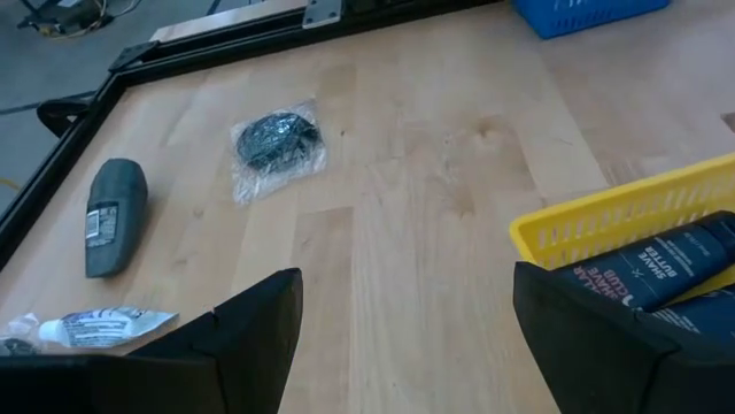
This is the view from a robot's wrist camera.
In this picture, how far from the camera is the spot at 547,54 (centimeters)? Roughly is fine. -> 36
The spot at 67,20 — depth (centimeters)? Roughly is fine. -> 351
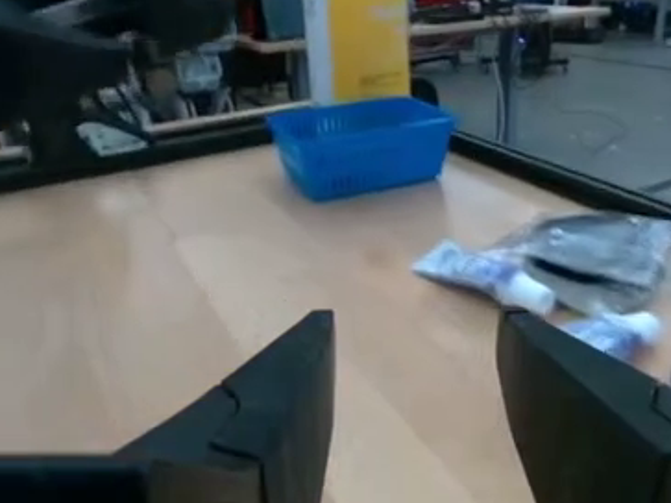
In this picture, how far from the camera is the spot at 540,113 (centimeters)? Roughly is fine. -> 377
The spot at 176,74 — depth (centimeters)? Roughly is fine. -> 214
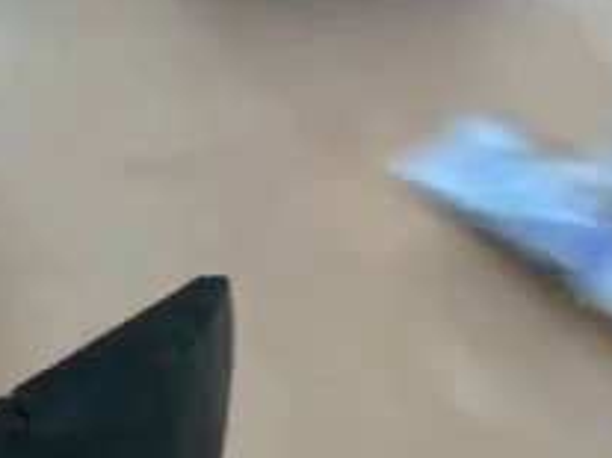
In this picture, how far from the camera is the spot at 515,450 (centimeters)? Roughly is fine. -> 23
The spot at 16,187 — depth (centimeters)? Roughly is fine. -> 28
